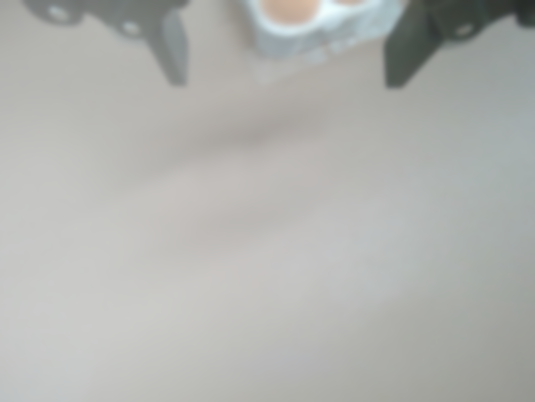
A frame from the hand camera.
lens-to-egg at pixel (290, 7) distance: 0.216 m.
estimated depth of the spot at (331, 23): 0.230 m.
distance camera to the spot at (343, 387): 0.219 m.
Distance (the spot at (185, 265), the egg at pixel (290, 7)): 0.182 m.
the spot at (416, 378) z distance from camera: 0.223 m.
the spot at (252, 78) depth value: 0.249 m.
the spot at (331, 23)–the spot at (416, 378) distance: 0.247 m.
